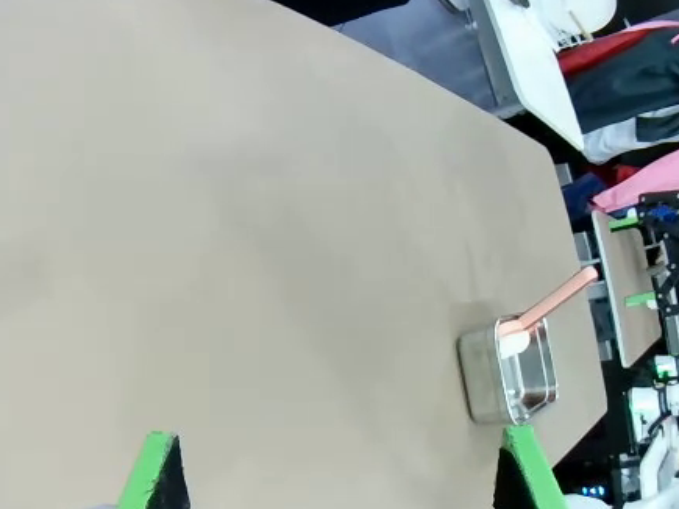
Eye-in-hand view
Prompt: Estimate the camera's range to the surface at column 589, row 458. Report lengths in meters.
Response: Roughly 1.97 m.

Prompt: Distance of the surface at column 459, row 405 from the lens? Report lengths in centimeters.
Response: Approximately 61 cm.

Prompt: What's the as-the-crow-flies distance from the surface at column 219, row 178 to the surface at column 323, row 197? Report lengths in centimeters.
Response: Approximately 12 cm.

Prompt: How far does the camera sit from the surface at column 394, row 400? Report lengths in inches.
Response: It's roughly 21 in from the lens.

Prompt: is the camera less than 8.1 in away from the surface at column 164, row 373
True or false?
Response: False.

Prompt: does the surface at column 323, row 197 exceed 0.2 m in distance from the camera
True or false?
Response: True.

